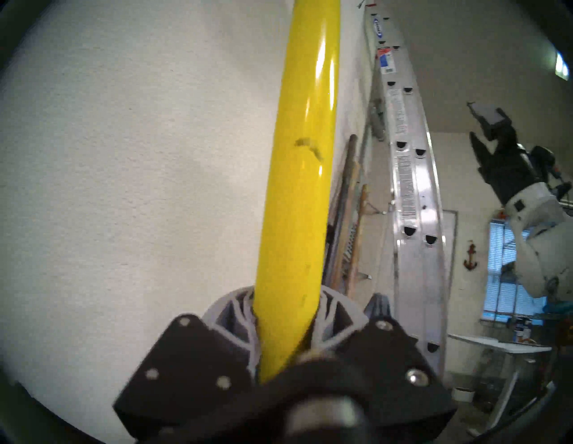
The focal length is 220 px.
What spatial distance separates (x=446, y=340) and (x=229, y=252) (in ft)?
2.038

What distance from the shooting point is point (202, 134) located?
276 millimetres

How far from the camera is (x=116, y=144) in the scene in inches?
7.29

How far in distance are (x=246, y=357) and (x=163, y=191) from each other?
22.7 cm

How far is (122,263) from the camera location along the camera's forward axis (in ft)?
0.678

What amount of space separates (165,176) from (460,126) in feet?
11.722

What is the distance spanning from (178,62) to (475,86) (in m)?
3.058

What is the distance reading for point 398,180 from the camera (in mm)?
679

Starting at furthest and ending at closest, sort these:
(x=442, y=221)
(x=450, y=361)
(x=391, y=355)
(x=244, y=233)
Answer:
(x=450, y=361)
(x=442, y=221)
(x=244, y=233)
(x=391, y=355)

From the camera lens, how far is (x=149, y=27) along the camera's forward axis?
0.587ft

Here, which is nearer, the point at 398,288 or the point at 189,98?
the point at 189,98

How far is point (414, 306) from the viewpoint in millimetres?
568

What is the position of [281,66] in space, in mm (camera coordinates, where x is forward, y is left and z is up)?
(415, 6, 314)

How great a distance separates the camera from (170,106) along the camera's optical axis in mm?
229

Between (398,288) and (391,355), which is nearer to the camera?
(391,355)

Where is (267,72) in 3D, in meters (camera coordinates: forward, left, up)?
(0.375, 0.032, 0.272)

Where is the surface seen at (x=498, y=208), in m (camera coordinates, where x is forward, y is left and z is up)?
(2.236, -2.620, 0.155)

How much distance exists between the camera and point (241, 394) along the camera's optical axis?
5.0 centimetres

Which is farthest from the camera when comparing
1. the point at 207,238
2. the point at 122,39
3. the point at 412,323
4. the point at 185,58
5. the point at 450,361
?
the point at 450,361

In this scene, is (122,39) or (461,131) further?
(461,131)

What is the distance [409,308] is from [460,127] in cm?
317.5

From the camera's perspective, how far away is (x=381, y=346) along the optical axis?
0.067m

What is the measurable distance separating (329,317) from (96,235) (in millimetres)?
217
